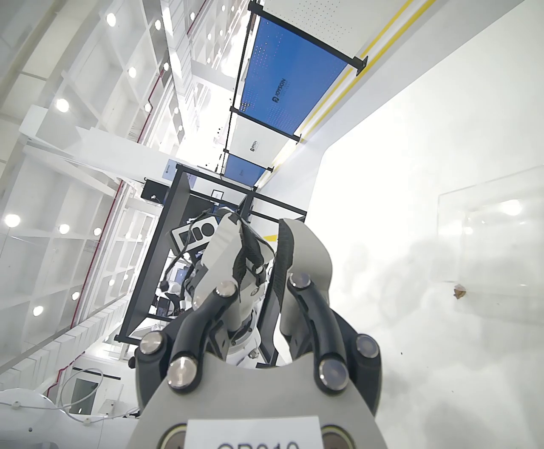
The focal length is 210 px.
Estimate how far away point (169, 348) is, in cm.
7.1
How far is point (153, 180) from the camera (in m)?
2.878
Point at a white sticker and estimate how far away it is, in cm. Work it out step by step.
Pixel: (301, 432)
Edge pixels: (186, 432), (320, 432)
Size in the image = 320 - 186 = 134 px
Real size: about 3.1 cm
Distance = focal length * real size / size in the image = 210 * 3.1 / 134 = 4.9 cm
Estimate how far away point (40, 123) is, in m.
2.176
